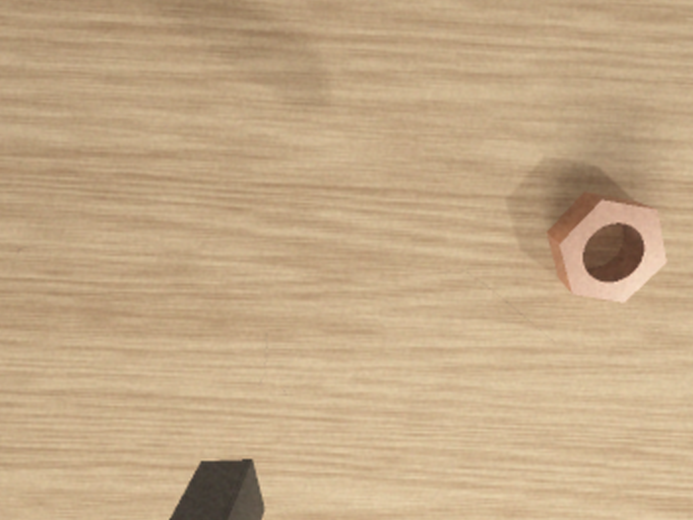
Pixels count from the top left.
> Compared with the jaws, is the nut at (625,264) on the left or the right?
Right
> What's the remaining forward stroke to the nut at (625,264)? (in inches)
4.2 inches
